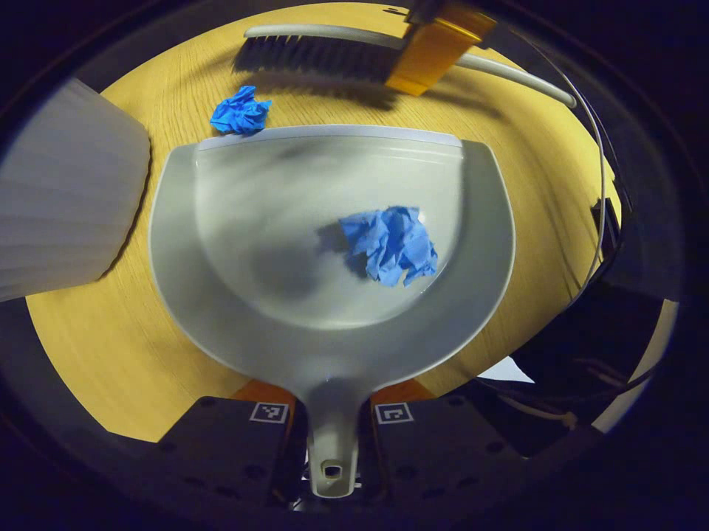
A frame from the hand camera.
Q: Give me the range from the camera to the point at (433,228).
(A) 9.7 cm
(B) 6.3 cm
(C) 15.0 cm
A: C
Q: Report the depth value at the dustpan @ (331,332).
(A) 25.4 cm
(B) 14.3 cm
A: B
Q: How far into the scene is the point at (464,166), counting from the camera?
(A) 14.5 cm
(B) 27.8 cm
(C) 53.5 cm
A: A
Q: Roughly how far is the point at (433,228) from the point at (253,311) in the actual scene?
(A) 53.1 cm
(B) 13.3 cm
(C) 26.6 cm
(D) 106.1 cm
A: B
Q: Find the depth of the point at (362,342).
(A) 13.3 cm
(B) 6.9 cm
A: A
Q: please estimate depth for the point at (253,311)
(A) 4.0 cm
(B) 25.7 cm
(C) 7.5 cm
(D) 13.9 cm
A: D
Q: How distant is the dustpan @ (331,332) from the point at (218,282)?
(A) 16.7 cm
(B) 8.2 cm
A: B
Q: What's the distance to the point at (271,133) from the camera position?
(A) 12.8 cm
(B) 3.7 cm
(C) 6.9 cm
A: A
